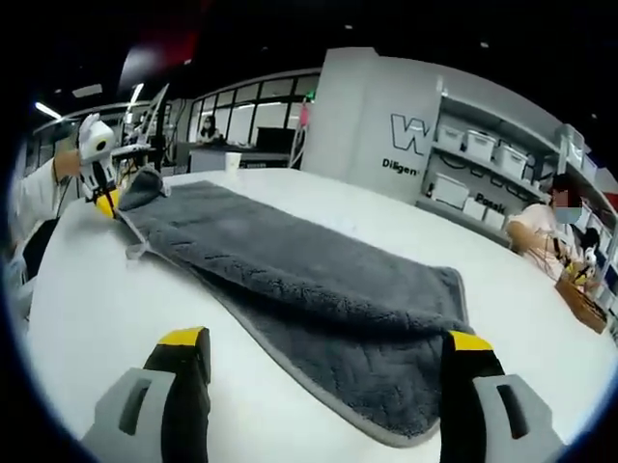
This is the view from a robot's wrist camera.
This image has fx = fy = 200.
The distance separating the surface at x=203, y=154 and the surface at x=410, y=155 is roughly 8.8 feet.
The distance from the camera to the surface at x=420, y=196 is 6.1 feet.
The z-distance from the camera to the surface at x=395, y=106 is 6.9 feet.
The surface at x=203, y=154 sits 7.3 feet from the camera.
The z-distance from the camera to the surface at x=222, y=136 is 8.4 feet.
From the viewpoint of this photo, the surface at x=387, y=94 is 6.8 feet away.
